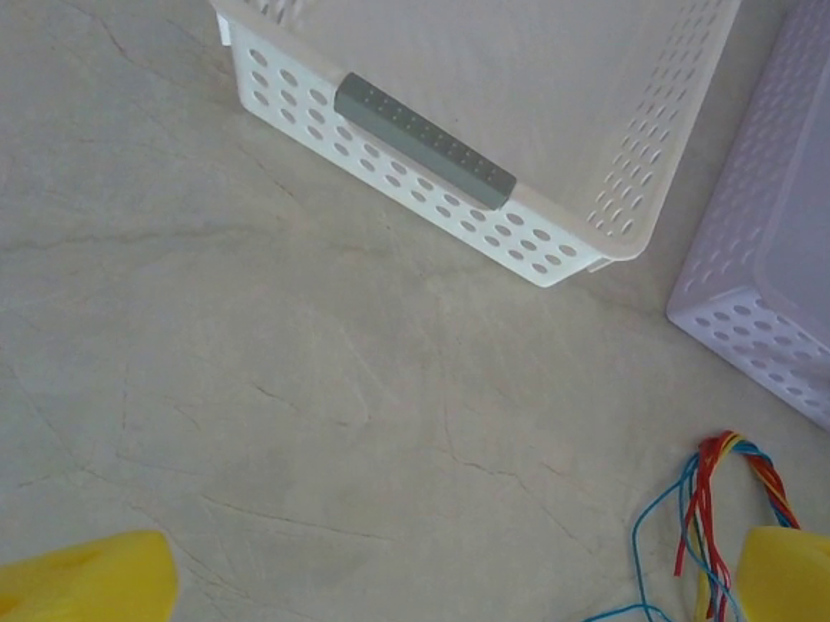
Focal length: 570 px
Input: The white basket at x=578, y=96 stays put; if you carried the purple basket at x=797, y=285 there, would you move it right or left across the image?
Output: Left.
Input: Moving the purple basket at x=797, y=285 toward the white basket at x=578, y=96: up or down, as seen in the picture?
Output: Up.
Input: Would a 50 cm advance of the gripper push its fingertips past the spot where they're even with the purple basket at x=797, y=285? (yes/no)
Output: Yes.
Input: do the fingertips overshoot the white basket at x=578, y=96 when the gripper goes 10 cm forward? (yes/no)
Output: No.
